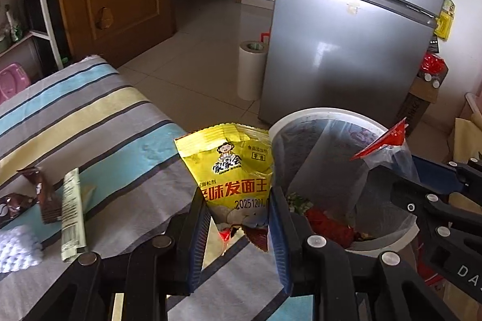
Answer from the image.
### Does the yellow packet located at (228,159) have to move farther from or closer to the camera to get to the fridge located at (375,42)?
Farther.

### is the yellow packet located at (228,159) too wide for a gripper opening of 51 millimetres? Return a boolean.
False

### With the yellow packet located at (228,159) as the reference, is the fridge located at (375,42) to its left or right in the image?
Right.

### For reaching the yellow packet located at (228,159), does the fridge located at (375,42) go up or down in the picture?
Down.

